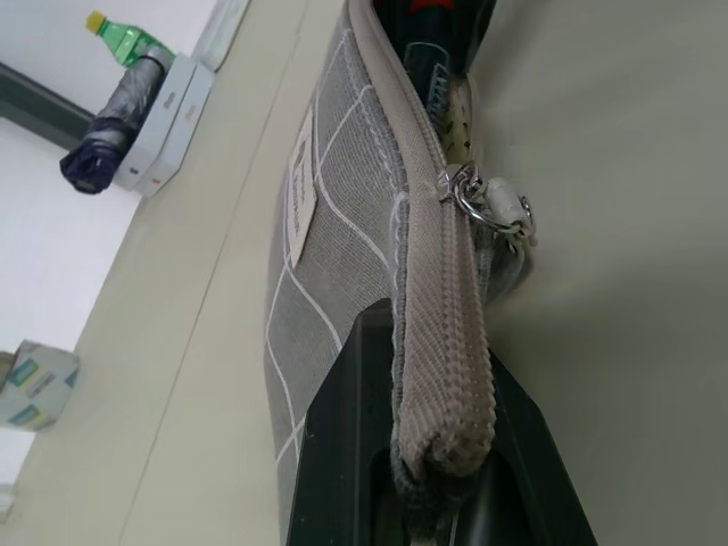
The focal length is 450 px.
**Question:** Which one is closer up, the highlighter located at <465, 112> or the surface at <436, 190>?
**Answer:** Should be the surface at <436, 190>.

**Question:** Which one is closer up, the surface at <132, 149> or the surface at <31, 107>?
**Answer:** Should be the surface at <132, 149>.

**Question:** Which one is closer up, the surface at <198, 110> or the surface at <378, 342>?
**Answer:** Should be the surface at <378, 342>.

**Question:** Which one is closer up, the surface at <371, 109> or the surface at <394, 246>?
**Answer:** Should be the surface at <394, 246>.

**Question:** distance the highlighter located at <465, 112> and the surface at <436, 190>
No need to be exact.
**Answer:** Estimated: 5 centimetres.

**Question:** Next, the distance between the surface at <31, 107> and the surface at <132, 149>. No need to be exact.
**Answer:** It's about 40 centimetres.

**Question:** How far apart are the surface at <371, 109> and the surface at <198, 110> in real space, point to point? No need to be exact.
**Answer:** Roughly 56 centimetres in a straight line.

